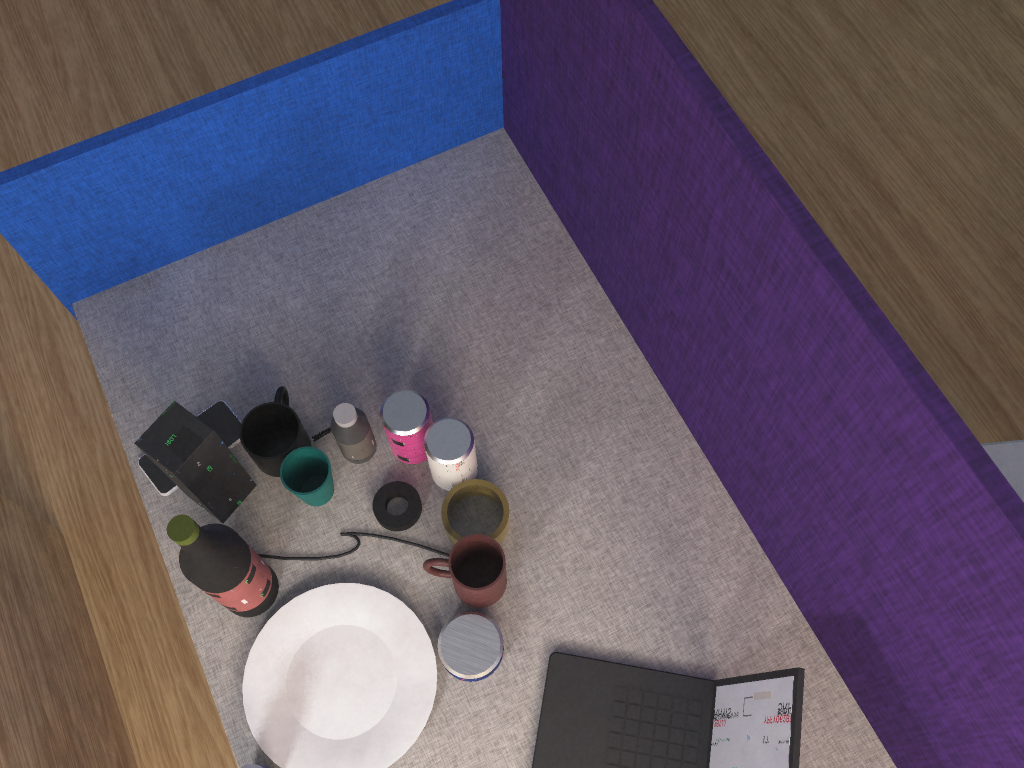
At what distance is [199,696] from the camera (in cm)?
205.8

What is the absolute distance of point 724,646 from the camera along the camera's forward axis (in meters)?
1.305

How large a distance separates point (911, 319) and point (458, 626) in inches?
62.60

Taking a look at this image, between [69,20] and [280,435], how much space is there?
1994 millimetres

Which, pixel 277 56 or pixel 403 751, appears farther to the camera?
pixel 277 56

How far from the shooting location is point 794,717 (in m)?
1.081

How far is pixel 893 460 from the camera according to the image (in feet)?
3.035

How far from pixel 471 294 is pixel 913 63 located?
1822 mm

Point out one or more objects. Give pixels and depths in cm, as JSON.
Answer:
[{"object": "plate", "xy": [340, 679], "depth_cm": 128.9}]

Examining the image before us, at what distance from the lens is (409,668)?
1289 mm

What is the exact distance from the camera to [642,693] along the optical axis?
1271 mm

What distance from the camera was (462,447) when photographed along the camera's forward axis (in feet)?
4.240

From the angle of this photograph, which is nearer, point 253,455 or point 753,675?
point 753,675

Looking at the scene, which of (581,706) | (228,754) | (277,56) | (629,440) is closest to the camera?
(581,706)

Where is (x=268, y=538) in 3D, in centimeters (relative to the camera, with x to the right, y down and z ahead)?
(-33.6, 21.3, 137.1)

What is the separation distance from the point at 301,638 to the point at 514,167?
80.6cm

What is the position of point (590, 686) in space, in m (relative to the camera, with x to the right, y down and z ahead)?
(0.101, 0.388, 1.275)

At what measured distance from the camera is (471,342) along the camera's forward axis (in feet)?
4.891
